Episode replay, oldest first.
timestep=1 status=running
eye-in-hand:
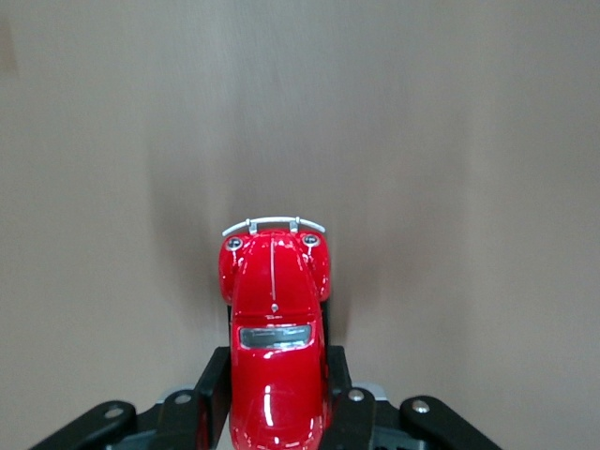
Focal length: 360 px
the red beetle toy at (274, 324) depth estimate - 13.7 cm
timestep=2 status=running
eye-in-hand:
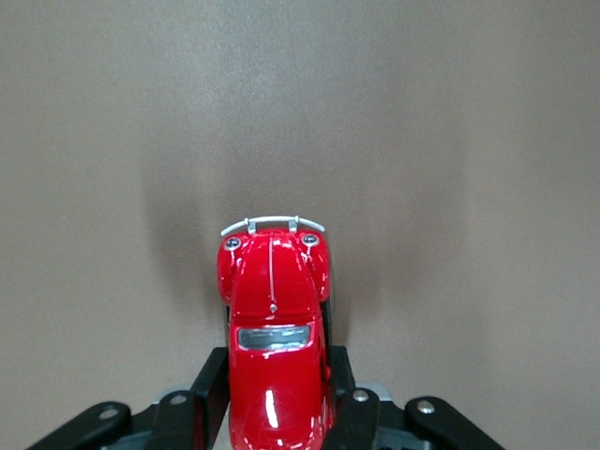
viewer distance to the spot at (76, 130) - 15.2 cm
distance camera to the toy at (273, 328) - 13.6 cm
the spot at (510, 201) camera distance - 15.8 cm
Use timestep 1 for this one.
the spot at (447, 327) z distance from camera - 16.7 cm
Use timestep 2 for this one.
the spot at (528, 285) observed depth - 16.1 cm
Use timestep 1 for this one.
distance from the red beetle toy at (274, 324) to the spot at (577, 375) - 14.9 cm
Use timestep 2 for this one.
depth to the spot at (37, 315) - 15.9 cm
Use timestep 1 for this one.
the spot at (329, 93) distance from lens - 15.5 cm
